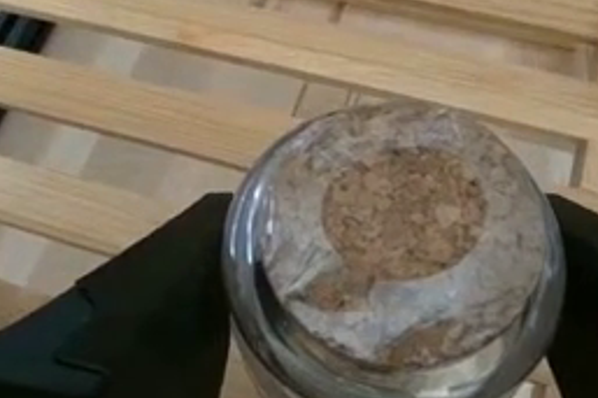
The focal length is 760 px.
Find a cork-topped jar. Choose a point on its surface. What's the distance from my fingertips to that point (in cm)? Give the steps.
Where the fingertips would meet: at (365, 238), depth: about 11.0 cm
Cork-topped jar: at (394, 247), depth: about 8.4 cm
Forward = object depth - fingertip depth = 8.4 - 11.0 = -2.6 cm
Right of the fingertips: about 0.1 cm
Down from the fingertips: about -0.3 cm
Distance = sqrt(forward^2 + right^2 + down^2) = sqrt((-2.6)^2 + 0.1^2 + (-0.3)^2) = 2.6 cm
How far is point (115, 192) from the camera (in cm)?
17.4
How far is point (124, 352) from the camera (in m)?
0.064
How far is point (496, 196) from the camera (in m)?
0.088
